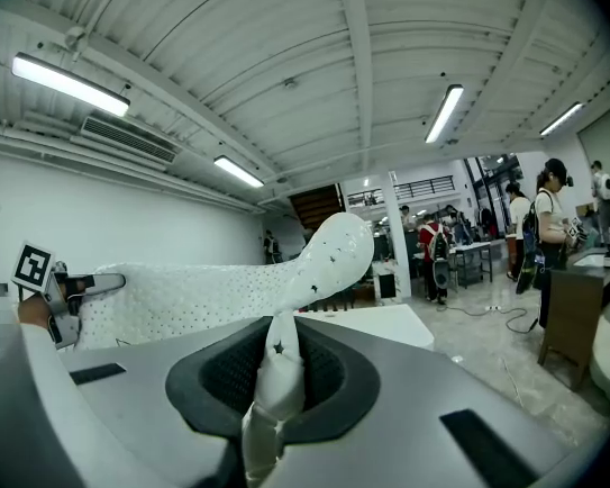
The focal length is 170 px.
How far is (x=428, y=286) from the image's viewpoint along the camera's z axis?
8.570 ft

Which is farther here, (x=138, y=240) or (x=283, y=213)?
(x=283, y=213)

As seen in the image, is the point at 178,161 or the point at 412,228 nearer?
the point at 178,161

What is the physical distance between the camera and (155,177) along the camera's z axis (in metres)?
1.753

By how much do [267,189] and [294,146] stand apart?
5.373 feet

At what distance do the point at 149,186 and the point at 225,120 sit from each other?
1570mm

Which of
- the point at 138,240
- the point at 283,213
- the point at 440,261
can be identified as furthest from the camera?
the point at 283,213

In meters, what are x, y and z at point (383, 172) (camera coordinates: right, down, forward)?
(1.661, -1.450, 3.265)

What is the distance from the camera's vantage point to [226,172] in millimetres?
2803

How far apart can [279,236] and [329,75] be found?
4093 mm

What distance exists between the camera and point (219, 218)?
348.0 centimetres

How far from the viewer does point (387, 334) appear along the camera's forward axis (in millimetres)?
1056

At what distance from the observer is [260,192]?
13.258 ft

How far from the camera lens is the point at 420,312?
92.19 inches

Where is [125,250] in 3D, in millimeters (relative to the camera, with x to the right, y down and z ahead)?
(-2419, 129, 1590)

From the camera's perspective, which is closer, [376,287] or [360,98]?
[360,98]

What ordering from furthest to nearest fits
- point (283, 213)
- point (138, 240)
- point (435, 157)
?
1. point (283, 213)
2. point (435, 157)
3. point (138, 240)

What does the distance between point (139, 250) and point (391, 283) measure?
402.1 cm

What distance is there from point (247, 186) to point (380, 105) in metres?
2.959

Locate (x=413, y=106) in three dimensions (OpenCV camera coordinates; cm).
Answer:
(154.0, -181.2, 173.6)

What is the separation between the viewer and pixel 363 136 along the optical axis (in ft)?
7.366

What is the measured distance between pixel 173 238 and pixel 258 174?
6.498 ft

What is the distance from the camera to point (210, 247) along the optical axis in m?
3.150
